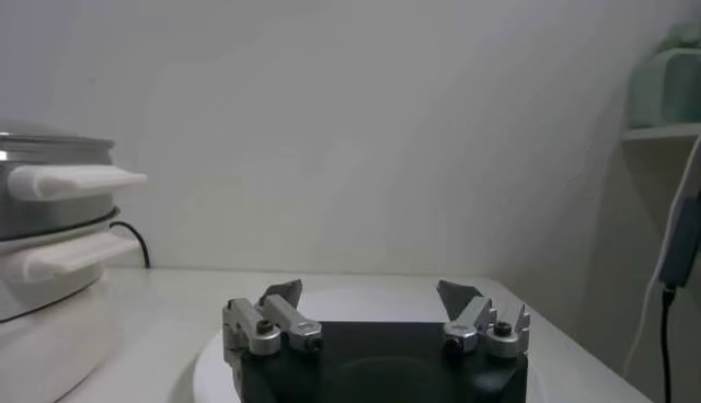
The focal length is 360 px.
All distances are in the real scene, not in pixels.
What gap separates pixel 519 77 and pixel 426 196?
26.5 centimetres

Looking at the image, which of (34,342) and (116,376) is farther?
(116,376)

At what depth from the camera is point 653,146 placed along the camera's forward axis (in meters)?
0.66

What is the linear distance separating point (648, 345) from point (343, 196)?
2.131 ft

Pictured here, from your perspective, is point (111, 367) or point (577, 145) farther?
point (577, 145)

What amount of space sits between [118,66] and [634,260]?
1008mm

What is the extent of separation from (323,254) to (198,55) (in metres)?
0.40

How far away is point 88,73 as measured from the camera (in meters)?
0.60

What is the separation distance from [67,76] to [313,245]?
506mm

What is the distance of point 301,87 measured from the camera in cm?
61.1

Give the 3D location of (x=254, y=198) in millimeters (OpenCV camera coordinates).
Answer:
(-177, -8, 634)

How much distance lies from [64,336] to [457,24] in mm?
667

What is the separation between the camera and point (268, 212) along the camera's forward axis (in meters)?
0.64

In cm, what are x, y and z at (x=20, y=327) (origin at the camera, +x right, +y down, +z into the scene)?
(-24.6, 9.2, 26.3)

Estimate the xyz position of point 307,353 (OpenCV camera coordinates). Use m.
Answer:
(-0.018, 0.057, 0.137)

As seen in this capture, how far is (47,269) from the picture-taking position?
25.2 centimetres

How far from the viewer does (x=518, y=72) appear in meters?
0.63

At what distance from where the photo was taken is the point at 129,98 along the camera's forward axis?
60.6cm

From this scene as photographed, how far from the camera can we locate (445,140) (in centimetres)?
63.7

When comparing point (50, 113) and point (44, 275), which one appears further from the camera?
point (50, 113)

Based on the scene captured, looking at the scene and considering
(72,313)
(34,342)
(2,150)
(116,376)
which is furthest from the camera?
(116,376)

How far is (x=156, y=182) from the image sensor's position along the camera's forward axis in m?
0.62

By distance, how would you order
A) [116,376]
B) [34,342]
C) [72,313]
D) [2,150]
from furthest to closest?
[116,376] → [72,313] → [34,342] → [2,150]
